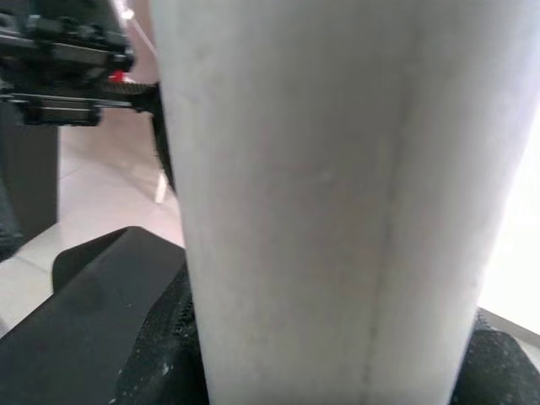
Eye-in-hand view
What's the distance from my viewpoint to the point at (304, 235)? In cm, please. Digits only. 5.2
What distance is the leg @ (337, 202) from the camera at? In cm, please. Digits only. 5.0
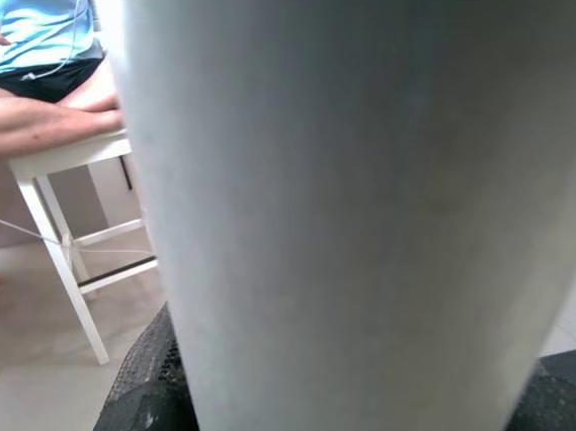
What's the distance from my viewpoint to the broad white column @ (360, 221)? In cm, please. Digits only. 4.5
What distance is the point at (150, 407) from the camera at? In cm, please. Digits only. 6.0
